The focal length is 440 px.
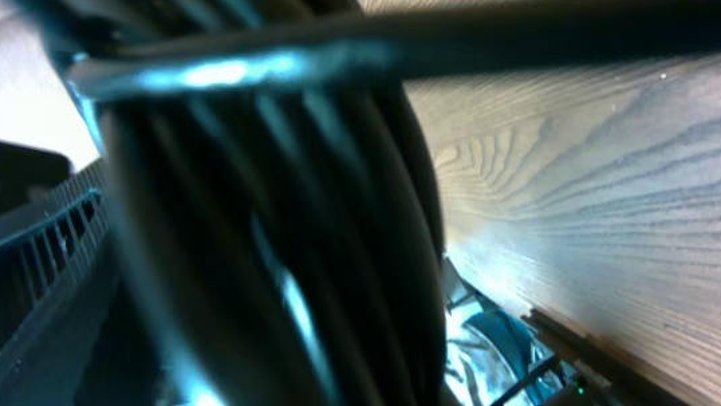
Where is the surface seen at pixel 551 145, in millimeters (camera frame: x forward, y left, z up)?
(237, -107, 32)

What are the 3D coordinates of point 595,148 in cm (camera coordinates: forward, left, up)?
(20.2, -11.3, 2.6)

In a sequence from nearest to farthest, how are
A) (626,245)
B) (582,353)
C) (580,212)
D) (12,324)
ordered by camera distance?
(12,324), (626,245), (580,212), (582,353)

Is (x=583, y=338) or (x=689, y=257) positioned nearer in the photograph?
(x=689, y=257)

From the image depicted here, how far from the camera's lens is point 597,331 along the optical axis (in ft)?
1.091

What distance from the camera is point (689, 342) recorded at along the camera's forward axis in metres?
0.217

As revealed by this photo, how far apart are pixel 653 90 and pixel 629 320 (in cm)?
18.0

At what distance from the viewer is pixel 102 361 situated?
131 mm

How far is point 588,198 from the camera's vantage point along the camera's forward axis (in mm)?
232

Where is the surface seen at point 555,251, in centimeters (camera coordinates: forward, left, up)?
(32.0, -14.7, -3.6)

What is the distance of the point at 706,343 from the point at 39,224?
0.278m

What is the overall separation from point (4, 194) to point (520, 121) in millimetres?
250

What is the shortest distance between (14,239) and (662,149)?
21.7 cm

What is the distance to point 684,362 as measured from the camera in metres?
0.233

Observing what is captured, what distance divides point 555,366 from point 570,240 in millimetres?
140

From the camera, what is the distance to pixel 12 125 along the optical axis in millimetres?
804

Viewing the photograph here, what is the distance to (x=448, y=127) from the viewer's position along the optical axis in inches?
15.37

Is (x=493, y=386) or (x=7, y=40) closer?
(x=7, y=40)

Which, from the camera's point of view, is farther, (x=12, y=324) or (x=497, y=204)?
(x=497, y=204)

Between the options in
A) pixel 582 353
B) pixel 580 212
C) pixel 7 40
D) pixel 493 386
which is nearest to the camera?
pixel 580 212

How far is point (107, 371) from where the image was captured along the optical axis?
131 mm

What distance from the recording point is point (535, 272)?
1.284ft
